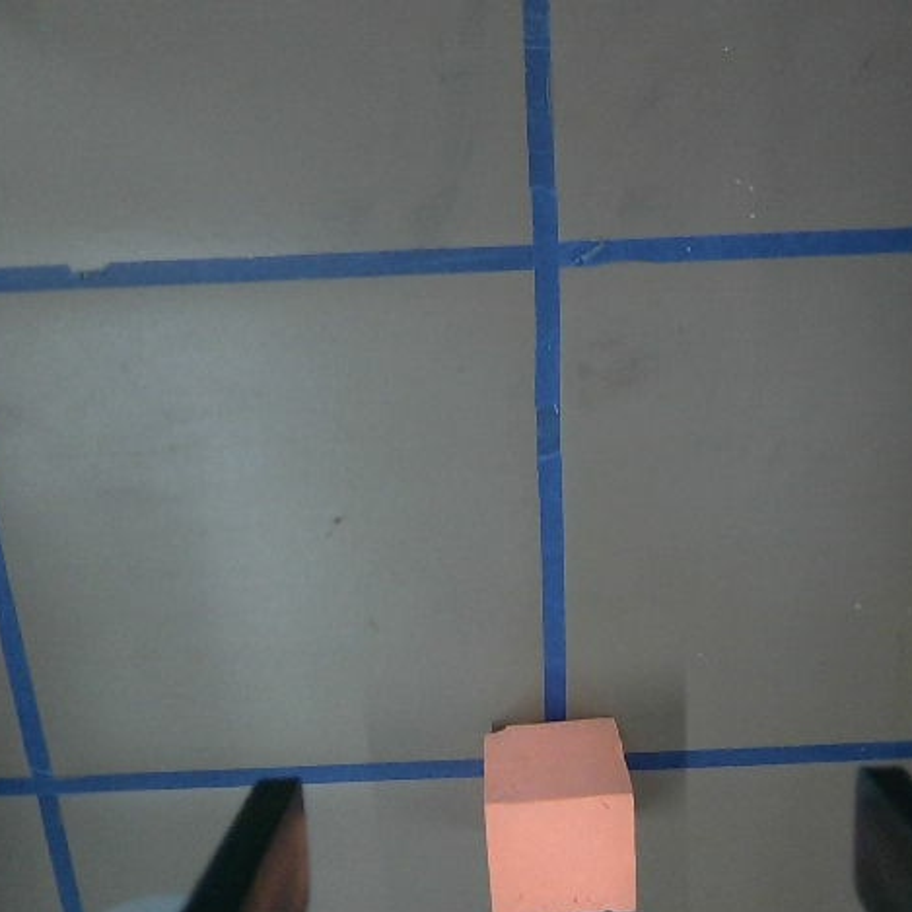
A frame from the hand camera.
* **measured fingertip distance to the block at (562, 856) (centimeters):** 24
